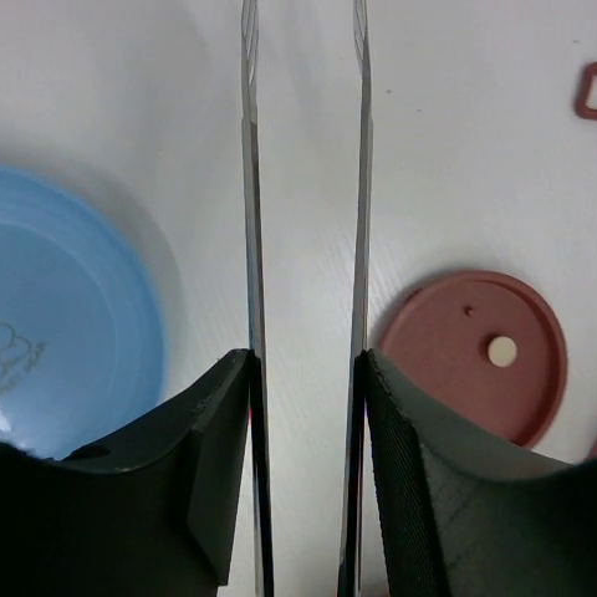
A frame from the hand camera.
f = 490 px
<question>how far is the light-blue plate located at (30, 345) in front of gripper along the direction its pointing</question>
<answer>Looks like 7.1 centimetres.</answer>
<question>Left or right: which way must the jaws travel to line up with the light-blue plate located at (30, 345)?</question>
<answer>Left, judging by the image.</answer>
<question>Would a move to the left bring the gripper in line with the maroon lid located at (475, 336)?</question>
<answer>No</answer>
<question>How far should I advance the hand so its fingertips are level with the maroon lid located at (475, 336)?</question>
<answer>Around 11.6 centimetres forward.</answer>
